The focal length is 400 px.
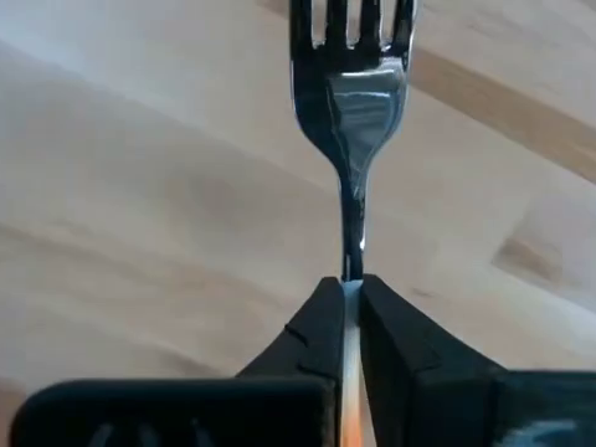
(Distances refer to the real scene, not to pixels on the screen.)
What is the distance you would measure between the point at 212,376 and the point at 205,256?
61 mm

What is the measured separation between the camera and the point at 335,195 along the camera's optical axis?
0.483 ft

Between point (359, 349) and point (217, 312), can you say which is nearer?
point (359, 349)

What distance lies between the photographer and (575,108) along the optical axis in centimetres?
13.6

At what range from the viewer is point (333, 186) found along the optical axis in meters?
0.15

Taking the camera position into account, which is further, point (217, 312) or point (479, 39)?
point (217, 312)

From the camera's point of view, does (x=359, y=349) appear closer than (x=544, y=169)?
Yes

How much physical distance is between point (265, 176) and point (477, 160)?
7.6 centimetres

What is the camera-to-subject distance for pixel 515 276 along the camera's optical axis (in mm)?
158

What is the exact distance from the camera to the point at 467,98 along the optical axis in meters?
0.14

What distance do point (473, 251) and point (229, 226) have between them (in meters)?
0.09

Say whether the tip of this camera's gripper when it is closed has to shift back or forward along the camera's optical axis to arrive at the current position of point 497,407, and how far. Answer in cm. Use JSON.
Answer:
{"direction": "back", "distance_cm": 7.0}

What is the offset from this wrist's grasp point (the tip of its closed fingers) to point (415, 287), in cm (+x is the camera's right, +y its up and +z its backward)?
(3.3, -0.6, -5.1)

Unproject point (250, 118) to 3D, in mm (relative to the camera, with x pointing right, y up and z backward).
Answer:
(-16, 36, -139)

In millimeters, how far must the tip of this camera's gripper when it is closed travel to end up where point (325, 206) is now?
48

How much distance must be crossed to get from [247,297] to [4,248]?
94mm

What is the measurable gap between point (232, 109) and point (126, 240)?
64 millimetres

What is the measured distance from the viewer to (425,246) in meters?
0.15

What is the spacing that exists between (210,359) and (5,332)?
0.08 metres

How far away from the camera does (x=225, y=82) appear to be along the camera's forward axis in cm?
13.5

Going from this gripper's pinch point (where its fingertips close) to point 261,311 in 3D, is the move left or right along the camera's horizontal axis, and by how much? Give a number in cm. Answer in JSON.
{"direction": "left", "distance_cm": 2.9}

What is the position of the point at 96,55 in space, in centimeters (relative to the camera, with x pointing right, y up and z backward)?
(-6.5, 5.4, -13.2)

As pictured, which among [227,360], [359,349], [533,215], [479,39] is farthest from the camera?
[227,360]

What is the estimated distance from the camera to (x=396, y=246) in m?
0.15

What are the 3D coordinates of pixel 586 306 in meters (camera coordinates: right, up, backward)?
(0.120, -0.034, -0.162)

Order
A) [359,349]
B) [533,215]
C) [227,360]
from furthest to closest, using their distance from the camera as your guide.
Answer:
1. [227,360]
2. [533,215]
3. [359,349]

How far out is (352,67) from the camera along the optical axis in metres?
0.10
